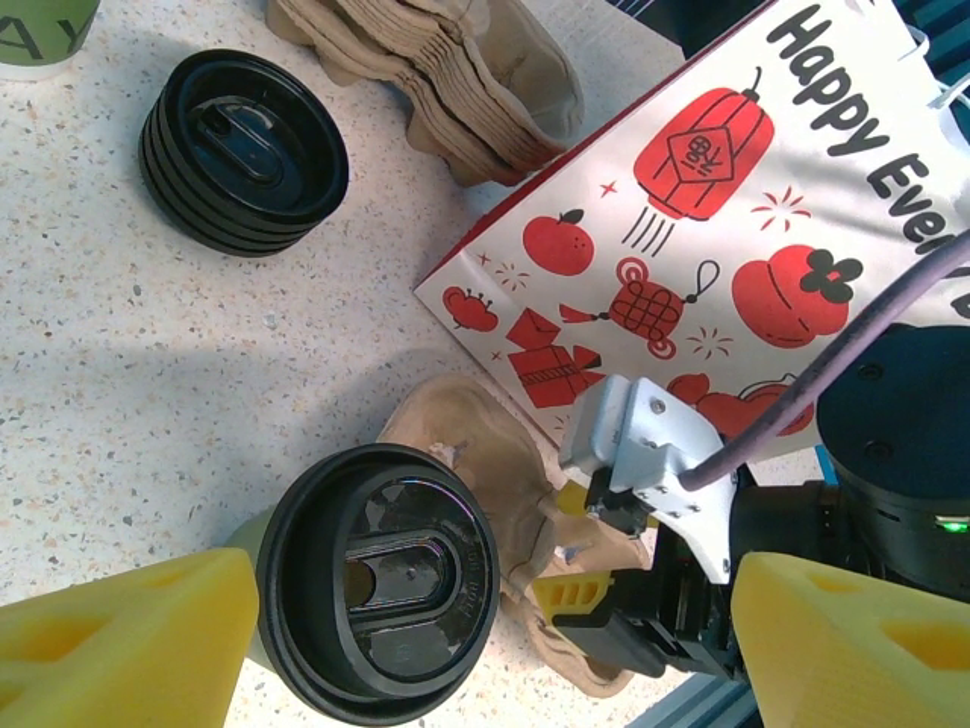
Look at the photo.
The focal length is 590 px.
- If you covered the half of the photo that doesn't show the cup, which half would stay visible, right or left?
- Left.
- Which half of the photo would a careless crop have to discard to lose the black lid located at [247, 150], left or right?
- Left.
- If the cup's image x-coordinate (increasing rightward) were mistakenly reported using the black lid's, would the value be too small or too large?
- Too large.
